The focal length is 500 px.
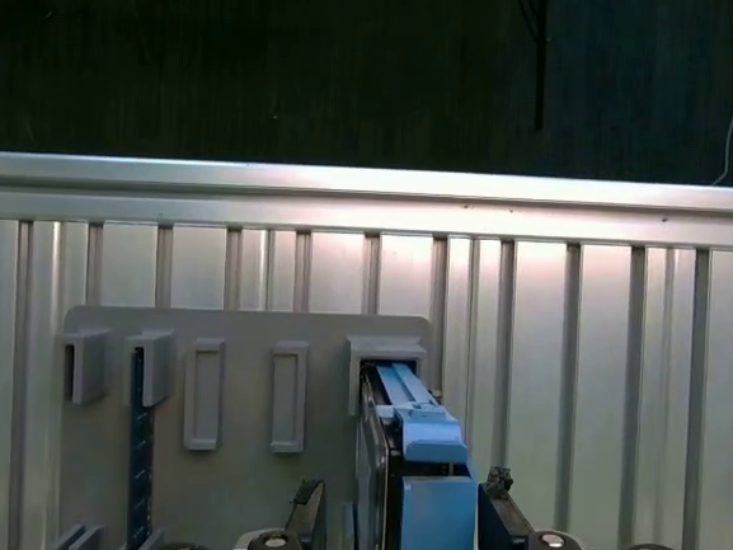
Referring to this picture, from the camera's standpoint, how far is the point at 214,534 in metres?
0.280

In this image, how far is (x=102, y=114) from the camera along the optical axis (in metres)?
1.073

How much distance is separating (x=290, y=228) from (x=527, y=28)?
1050 millimetres

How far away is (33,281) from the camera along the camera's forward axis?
28.4 cm

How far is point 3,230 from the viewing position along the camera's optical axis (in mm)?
284

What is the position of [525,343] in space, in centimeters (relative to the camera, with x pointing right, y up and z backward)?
(9.4, -4.0, -29.4)

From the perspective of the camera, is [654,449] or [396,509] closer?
[396,509]

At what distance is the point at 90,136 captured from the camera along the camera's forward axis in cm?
107.4

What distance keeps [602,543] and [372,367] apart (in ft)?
0.616

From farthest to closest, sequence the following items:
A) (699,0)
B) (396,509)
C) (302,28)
(699,0) > (302,28) > (396,509)

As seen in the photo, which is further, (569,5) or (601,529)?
(569,5)

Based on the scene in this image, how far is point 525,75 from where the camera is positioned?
110.9 centimetres

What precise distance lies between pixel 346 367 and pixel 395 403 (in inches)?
4.43

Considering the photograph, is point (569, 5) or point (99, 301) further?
point (569, 5)

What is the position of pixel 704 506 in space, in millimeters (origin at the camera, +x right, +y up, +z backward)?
(204, -140, -295)

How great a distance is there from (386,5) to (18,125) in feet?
2.721

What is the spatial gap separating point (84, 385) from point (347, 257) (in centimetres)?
15.4

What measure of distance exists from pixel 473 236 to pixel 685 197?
0.130 metres

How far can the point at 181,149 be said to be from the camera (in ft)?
3.525

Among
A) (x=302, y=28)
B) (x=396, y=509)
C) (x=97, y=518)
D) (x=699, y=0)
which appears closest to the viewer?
(x=396, y=509)

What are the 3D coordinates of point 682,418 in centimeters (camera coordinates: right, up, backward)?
(19.0, -8.6, -29.5)

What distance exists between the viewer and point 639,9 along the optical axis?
114.4 cm

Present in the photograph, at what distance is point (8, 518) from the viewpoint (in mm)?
282
